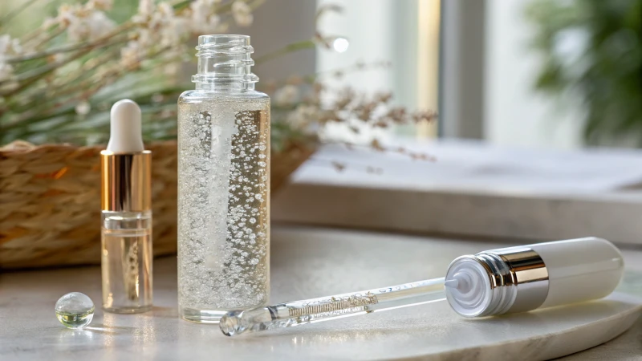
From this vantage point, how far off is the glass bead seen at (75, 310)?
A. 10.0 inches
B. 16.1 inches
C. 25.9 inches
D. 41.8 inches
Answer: B.
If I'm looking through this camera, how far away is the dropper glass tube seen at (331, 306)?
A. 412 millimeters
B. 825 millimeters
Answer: A.
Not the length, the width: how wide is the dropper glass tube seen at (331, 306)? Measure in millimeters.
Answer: 7 millimeters.
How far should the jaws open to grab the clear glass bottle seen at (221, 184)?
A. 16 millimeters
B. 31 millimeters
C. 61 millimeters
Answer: B.
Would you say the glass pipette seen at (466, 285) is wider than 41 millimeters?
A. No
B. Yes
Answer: A.
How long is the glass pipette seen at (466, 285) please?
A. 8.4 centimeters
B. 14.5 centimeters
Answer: B.
